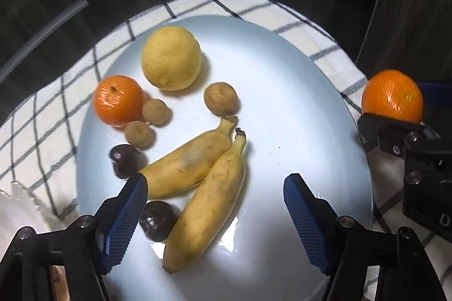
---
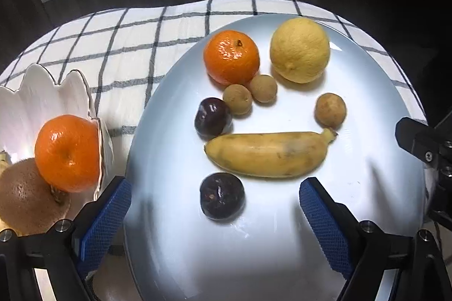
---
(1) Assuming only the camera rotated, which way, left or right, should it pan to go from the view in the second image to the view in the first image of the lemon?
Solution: Right
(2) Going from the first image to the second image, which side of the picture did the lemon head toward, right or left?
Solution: Right
